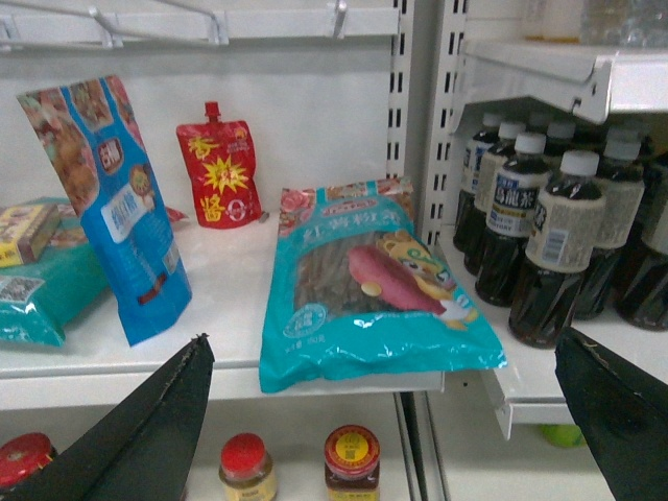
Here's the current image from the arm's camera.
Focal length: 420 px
Question: To group a napkin with the snack bag at [85, 124], which side of the photo, left or right, should it be placed on?
Answer: left

Question: Which side of the frame, left or right, is free of the bottle at [571, 203]?
Answer: left

Question: If you counted objects on each side of the photo's vertical midline, which side's count, left or right, would include the bottle at [571, 203]?
Answer: right

